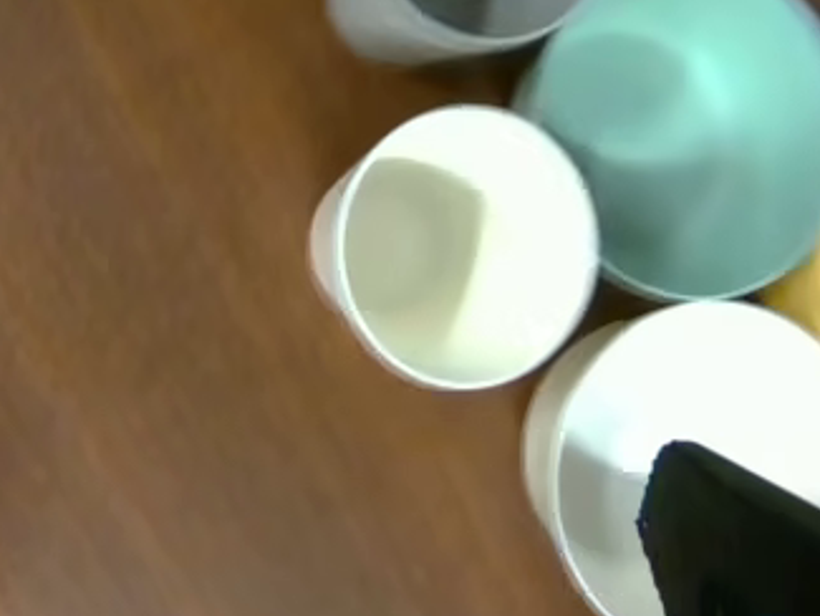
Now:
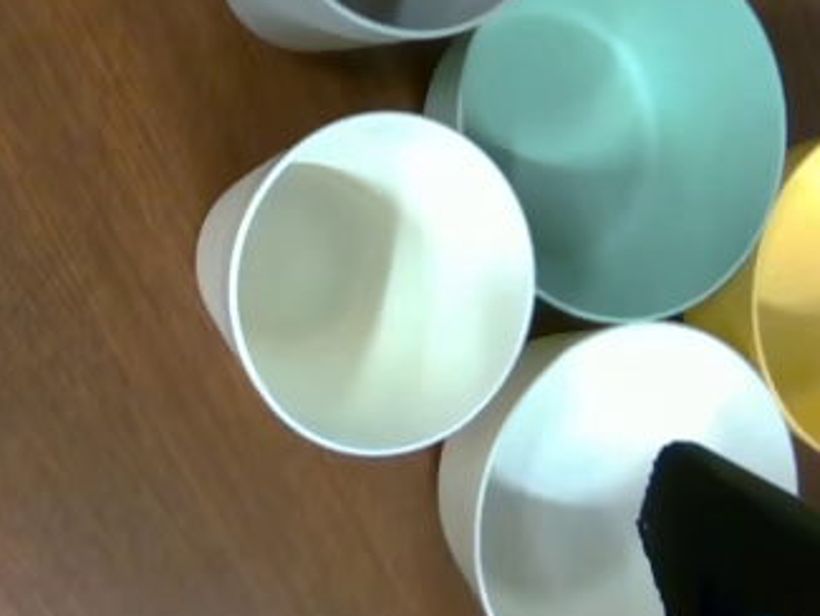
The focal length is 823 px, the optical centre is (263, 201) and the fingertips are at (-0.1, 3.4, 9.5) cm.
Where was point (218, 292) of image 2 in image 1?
[329, 267]
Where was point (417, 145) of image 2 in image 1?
[494, 135]
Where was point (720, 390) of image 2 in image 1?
[790, 368]
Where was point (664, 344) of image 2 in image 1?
[733, 321]
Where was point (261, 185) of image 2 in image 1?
[357, 172]
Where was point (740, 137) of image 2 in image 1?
[805, 136]
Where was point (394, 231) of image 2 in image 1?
[479, 213]
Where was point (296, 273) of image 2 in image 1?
[395, 250]
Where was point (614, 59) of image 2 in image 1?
[687, 69]
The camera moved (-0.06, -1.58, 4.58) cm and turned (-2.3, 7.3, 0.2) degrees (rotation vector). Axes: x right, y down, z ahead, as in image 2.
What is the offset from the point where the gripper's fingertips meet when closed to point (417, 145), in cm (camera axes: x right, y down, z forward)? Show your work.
Same point in image 1: (494, 135)
Lens distortion: small
Corrected for the turn = (494, 135) rotated by (2.3, -7.3, -0.2) degrees = (385, 103)
Parallax in y = 103 - 145 = -42 px
Pixels from centre = 103 - 201 = -98 px
Depth = (focal length * move down - pixels from centre * move ahead) / parallax = (823 * (-1.58) - (-98) * 4.58) / (-42) = (-1300.34 - (-448.84)) / (-42) = -851.5 / (-42) = 20.3 cm
Right of the camera = (x - centre x) * depth / focal length = (417 - 263) * 20.3 / 823 = 3.8 cm
Down from the camera = (y - centre y) * depth / focal length = (145 - 201) * 20.3 / 823 = -1.4 cm
From the fingertips = (right, down, depth) - fingertips = (3.8, -1.4, 20.3) - (-0.1, 3.4, 9.5) = (3.9, -4.8, 10.8) cm
Is that point where the fingertips would close? no
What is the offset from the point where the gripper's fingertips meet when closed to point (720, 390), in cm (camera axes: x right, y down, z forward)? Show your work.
Same point in image 1: (790, 368)
Lens distortion: small
Corrected for the turn = (790, 368) rotated by (2.3, -7.3, -0.2) degrees = (650, 322)
Parallax in x = 650 - 720 = -70 px
Pixels from centre = 650 - 263 = 387 px
Depth = (focal length * move right - pixels from centre * move ahead) / parallax = (823 * (-0.06) - 387 * 4.58) / (-70) = (-49.38 - 1772.46) / (-70) = -1821.84 / (-70) = 26.0 cm
Right of the camera ≈ 14.6 cm
Down from the camera ≈ 6.0 cm
From the fingertips = (right, down, depth) - fingertips = (14.6, 6.0, 26.0) - (-0.1, 3.4, 9.5) = (14.7, 2.6, 16.5) cm
Is that point where the fingertips would close? no
